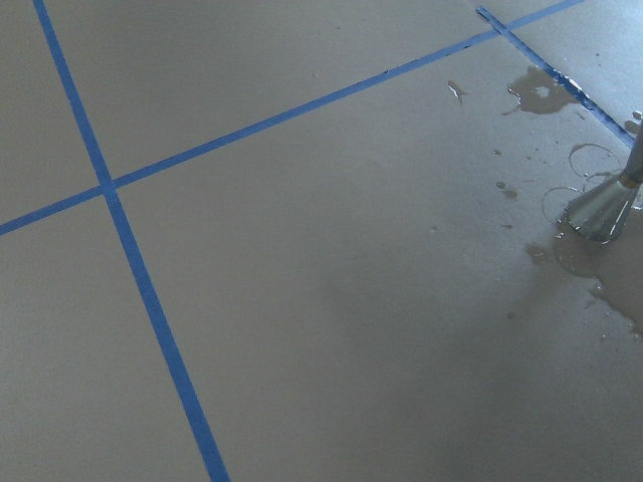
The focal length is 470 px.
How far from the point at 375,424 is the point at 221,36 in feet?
1.268

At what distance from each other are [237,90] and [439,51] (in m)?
0.197

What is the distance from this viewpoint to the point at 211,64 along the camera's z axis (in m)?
0.445

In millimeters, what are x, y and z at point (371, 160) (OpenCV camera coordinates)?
(41, -69, 387)

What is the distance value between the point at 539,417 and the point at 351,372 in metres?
0.118

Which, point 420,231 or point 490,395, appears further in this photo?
point 420,231

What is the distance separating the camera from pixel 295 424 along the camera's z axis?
0.944ft

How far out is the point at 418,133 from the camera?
401 mm

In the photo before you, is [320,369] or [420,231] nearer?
[320,369]

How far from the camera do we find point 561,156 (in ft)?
1.270

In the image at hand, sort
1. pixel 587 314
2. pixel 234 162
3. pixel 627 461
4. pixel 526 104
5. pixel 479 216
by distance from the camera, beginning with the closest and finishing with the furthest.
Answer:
1. pixel 627 461
2. pixel 587 314
3. pixel 479 216
4. pixel 234 162
5. pixel 526 104

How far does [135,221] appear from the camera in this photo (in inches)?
14.20

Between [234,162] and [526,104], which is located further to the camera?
[526,104]

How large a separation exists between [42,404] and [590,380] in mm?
349

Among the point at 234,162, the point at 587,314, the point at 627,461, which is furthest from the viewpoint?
the point at 234,162

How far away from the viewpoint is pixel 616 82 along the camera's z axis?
428 millimetres

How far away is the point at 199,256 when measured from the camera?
34.5cm

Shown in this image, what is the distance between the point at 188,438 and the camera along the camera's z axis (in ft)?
0.932

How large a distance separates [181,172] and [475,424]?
28.6 centimetres

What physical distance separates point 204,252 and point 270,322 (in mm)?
76

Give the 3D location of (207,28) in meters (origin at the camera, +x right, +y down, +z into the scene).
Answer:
(-0.116, -0.217, 0.471)

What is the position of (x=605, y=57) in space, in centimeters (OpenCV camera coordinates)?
(27.1, -17.8, 44.4)

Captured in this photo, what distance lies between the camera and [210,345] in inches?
12.30
